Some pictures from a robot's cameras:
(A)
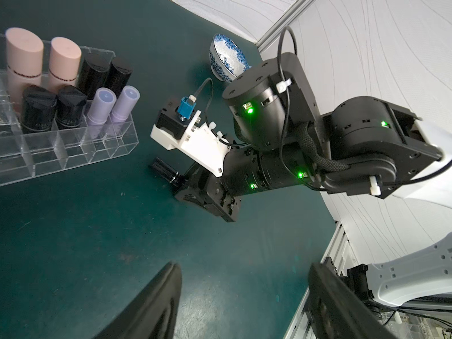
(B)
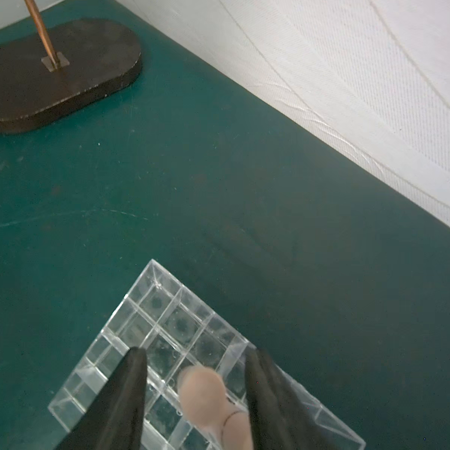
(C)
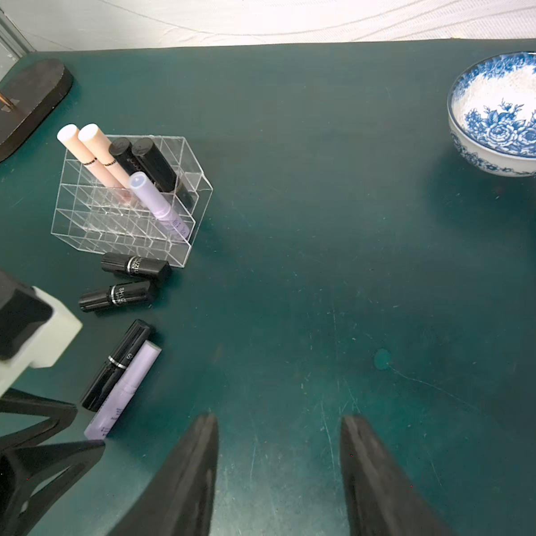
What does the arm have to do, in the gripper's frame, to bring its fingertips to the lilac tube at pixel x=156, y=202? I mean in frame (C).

I'd say 10.7 centimeters left, 1.0 centimeters up and 20.5 centimeters forward.

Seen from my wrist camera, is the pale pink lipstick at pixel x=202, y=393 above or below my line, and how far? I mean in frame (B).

Around 1.3 centimeters down, I think.

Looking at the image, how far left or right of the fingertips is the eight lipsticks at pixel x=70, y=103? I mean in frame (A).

Roughly 15.4 centimeters left.

